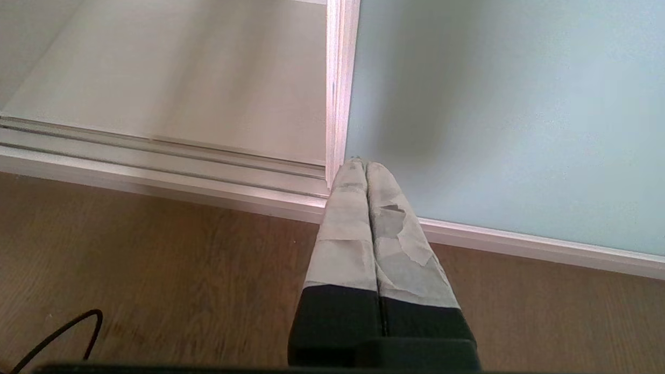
What's the distance from my viewpoint to pixel (21, 28)? No need to be exact. About 716 millimeters
Pixel (270, 329) is less than 300 millimeters from camera, true? (yes/no) No
In this photo, does pixel (119, 89) lie less than 2000 millimeters from the point the shot was taken from? (yes/no) Yes
distance camera pixel (604, 50)
No need to be exact. About 305 millimeters
